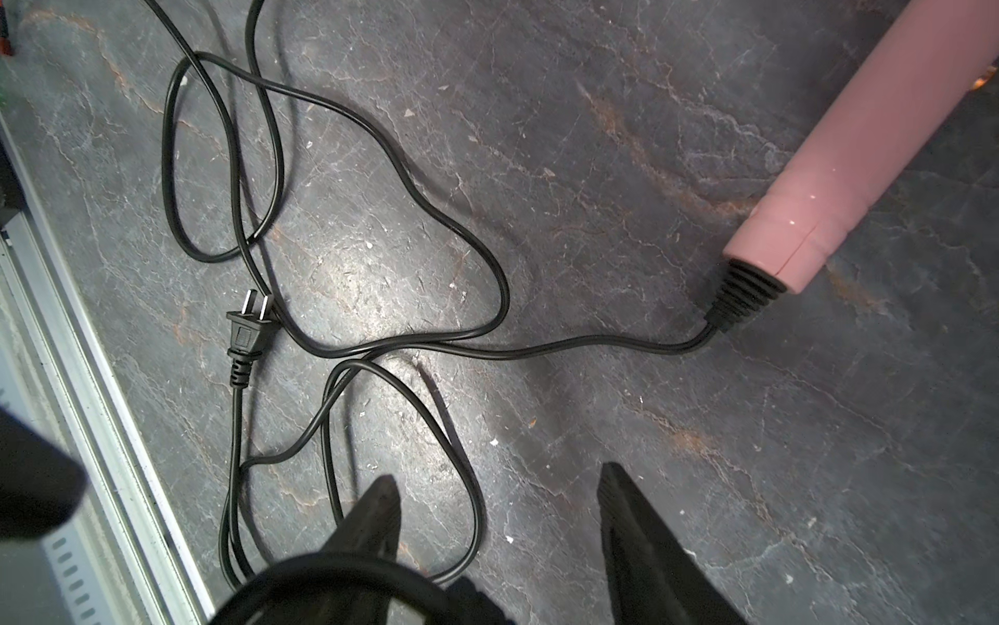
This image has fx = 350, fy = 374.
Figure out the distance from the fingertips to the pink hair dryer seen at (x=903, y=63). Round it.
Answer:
~0.21 metres
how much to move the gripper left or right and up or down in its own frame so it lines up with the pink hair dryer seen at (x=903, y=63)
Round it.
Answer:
0.15 metres right, then 0.10 metres up
